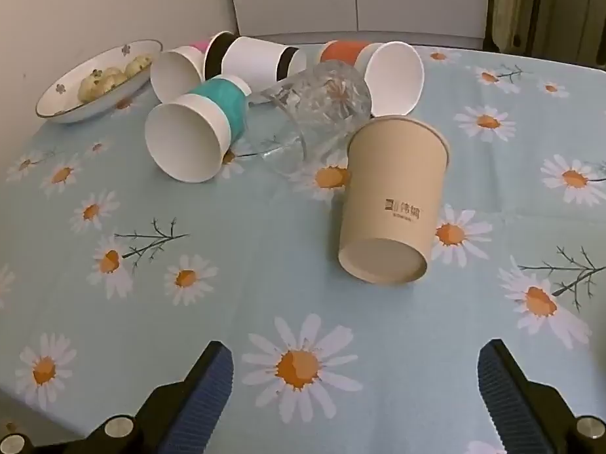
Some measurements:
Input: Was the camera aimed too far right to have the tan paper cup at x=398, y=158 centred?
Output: no
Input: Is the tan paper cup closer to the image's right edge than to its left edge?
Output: yes
